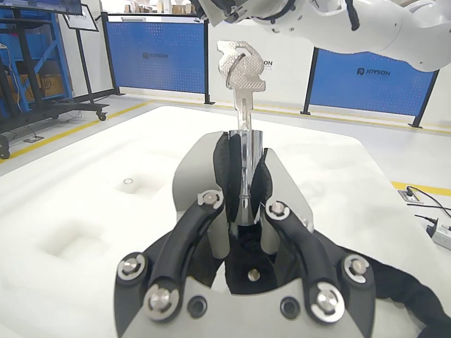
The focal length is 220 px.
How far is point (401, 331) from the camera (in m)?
0.169
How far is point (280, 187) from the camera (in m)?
0.103
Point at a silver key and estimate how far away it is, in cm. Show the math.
Location: (241, 65)
Edges: (239, 41), (246, 130)
Span in pixels = sqrt((246 - 239)**2 + (130 - 41)**2) = 89 px
Actual span ~ 5.3 cm
Distance from the camera = focal length * actual span / span in pixels = 220 * 5.3 / 89 = 13.1 cm
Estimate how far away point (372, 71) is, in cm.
263.0
